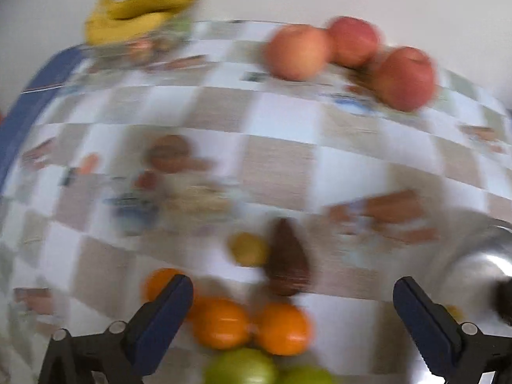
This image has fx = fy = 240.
Q1. What's your best estimate of how long the dark brown scaly fruit at (287, 263) is? In millimeters, please. Number only.
A1. 52

Q2. Camera-to-desk at (279, 173) range? In millimeters, please. Number only.
A2. 196

Q3. Checking: how far is the dark brown scaly fruit at (287, 263) from the small yellow fruit at (248, 249)? In millimeters, please. Number only.
A3. 28

Q4. How much jaw opening does the small yellow fruit at (248, 249) require? In millimeters, please. Number only.
A4. 27

Q5. How far away does the dark brown scaly fruit at (287, 263) sit from the point where this was shot? In millimeters, please. Number only.
A5. 146

Q6. Jaw opening for the dark brown scaly fruit at (287, 263)? In millimeters, please. Number only.
A6. 28

Q7. Guess how far the small yellow fruit at (248, 249) is from the lens. In millimeters, please. Number only.
A7. 154

